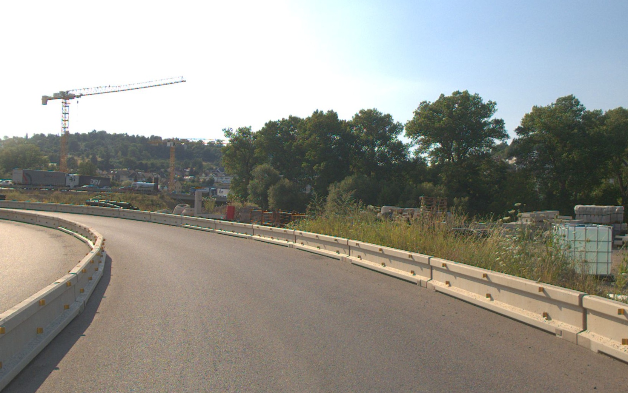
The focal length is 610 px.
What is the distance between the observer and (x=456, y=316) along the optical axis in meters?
7.78

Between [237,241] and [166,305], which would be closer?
[166,305]

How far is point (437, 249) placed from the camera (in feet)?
36.8

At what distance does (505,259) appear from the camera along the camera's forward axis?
882 centimetres

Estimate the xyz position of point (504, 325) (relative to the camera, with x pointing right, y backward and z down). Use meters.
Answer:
(2.26, -7.26, 1.46)

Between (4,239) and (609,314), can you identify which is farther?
(4,239)

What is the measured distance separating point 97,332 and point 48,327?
63 centimetres

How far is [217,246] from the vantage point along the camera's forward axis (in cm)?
1862

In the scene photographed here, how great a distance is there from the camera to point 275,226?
22338 mm

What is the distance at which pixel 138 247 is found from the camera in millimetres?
18447

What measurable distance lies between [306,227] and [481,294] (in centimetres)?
979

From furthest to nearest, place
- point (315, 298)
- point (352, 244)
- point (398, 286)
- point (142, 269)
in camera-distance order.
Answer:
point (352, 244) → point (142, 269) → point (398, 286) → point (315, 298)

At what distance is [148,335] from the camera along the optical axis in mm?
6755

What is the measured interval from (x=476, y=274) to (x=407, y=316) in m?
1.54

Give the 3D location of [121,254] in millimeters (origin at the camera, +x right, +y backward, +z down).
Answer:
(-5208, -16401, 1504)

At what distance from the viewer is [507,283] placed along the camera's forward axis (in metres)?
7.95

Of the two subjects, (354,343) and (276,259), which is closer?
(354,343)

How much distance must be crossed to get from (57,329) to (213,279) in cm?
496

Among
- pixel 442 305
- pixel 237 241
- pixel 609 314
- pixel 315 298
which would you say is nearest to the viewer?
pixel 609 314

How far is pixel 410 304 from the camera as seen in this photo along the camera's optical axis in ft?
28.5

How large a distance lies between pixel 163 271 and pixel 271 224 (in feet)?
32.1

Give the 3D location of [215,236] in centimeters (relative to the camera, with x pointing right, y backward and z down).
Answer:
(-371, -2303, 145)

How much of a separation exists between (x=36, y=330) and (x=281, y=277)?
604 cm
